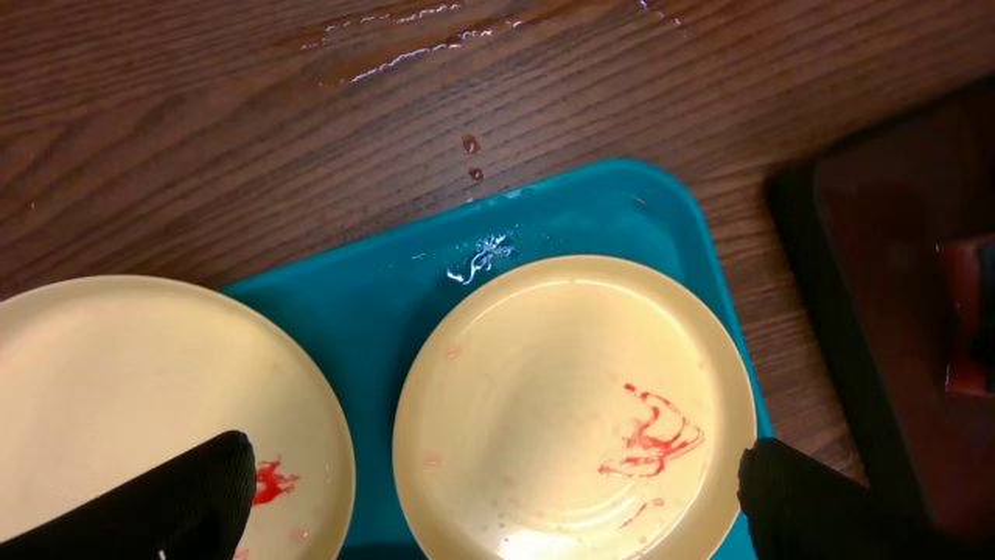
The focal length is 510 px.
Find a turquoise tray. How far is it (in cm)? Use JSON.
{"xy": [361, 301], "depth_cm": 25.7}
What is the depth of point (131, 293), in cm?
21.8
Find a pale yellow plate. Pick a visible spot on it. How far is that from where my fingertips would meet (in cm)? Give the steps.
Where the fingertips would meet: pixel (494, 460), depth ≈ 9.5 cm
Pale yellow plate: pixel (576, 428), depth ≈ 26.9 cm
Forward = object depth - fingertip depth = 26.9 - 9.5 = 17.4 cm
Right of the fingertips ≈ 4.2 cm
Down from the fingertips ≈ 4.5 cm
Straight-line distance = sqrt(forward^2 + right^2 + down^2) = sqrt(17.4^2 + 4.2^2 + 4.5^2) = 18.5 cm
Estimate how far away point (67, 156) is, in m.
0.241
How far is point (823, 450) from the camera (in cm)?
29.2
